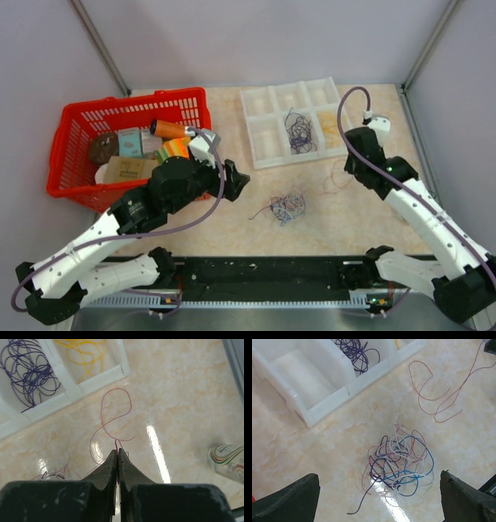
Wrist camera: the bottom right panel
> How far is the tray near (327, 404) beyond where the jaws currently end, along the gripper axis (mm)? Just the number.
256
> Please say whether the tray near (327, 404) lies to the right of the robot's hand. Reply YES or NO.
NO
